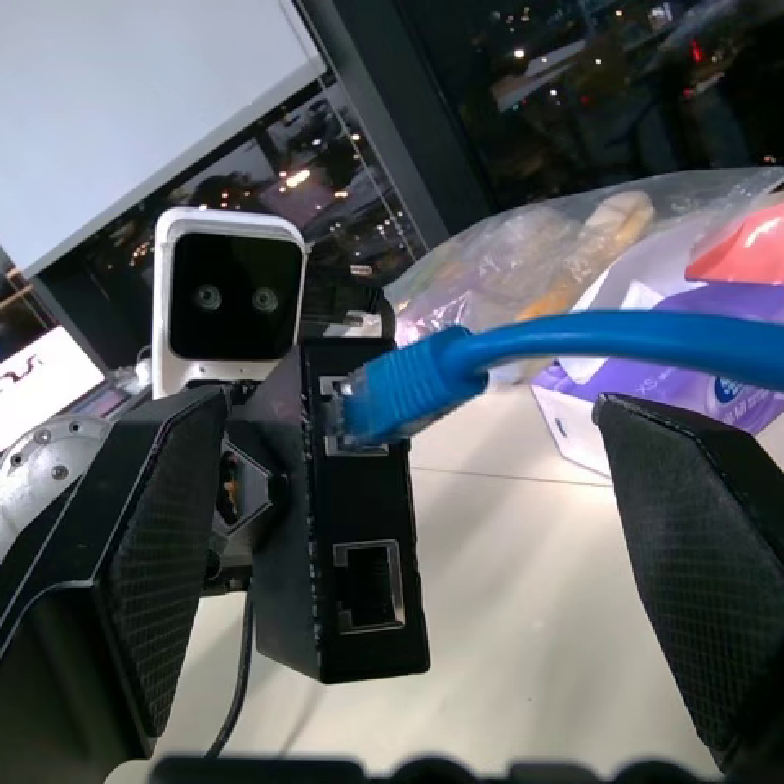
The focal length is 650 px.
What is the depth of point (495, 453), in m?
0.453
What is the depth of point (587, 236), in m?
0.517
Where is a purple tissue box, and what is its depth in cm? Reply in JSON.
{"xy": [727, 400], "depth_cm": 34.1}
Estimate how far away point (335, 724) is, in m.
0.311
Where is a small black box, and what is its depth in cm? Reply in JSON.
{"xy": [340, 616], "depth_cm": 10.4}
